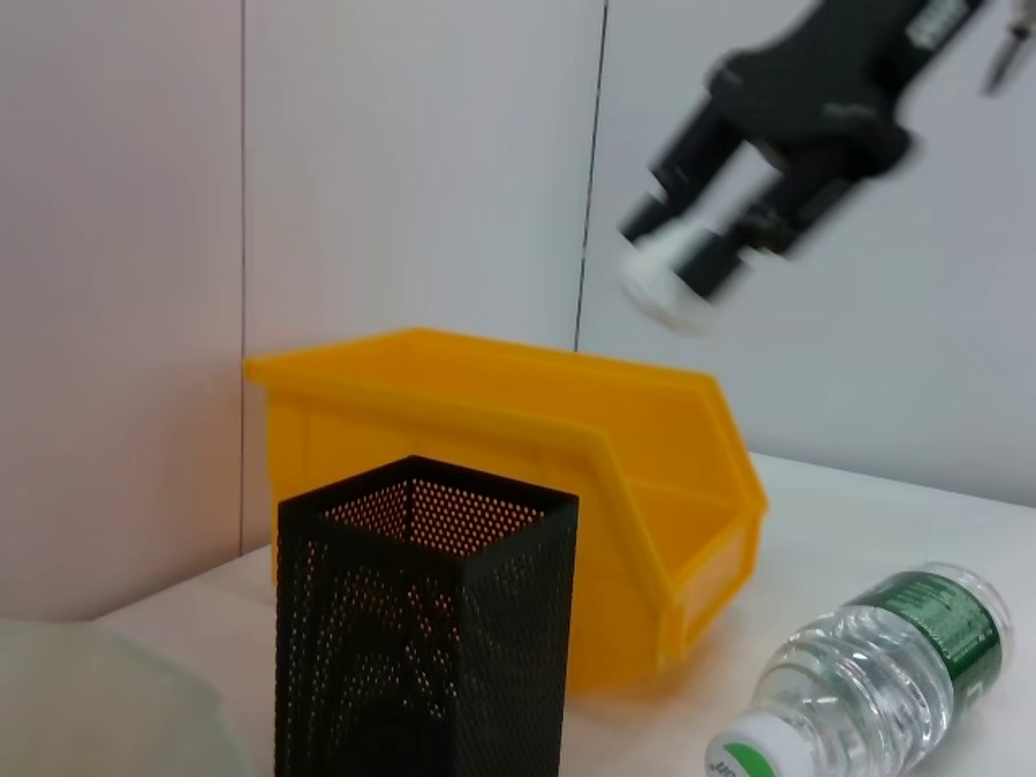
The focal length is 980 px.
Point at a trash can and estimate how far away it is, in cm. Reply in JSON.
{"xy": [426, 570], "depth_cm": 27.7}
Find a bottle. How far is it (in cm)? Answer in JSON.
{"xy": [861, 695], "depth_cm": 34.9}
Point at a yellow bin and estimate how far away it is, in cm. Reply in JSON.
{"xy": [635, 437], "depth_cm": 50.0}
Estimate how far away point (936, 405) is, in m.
0.74
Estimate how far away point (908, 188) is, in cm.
72.7
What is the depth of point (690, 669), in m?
0.44
